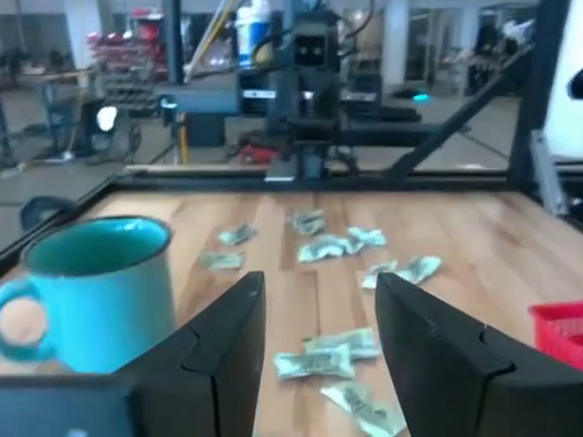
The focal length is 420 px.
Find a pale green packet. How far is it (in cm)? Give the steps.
Position in the image: (324, 362)
Edges: (274, 362), (350, 360)
Size in the image = √((350 − 274)² + (362 − 360)²) = 76 px
Actual size ≈ 6.1 cm
Distance = focal length × actual size / size in the image = 420 × 6.1 / 76 = 33.7 cm
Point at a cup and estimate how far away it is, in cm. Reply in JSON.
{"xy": [108, 308], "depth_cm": 29.4}
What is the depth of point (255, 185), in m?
0.715
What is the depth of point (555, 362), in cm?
6.2
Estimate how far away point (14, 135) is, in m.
3.597
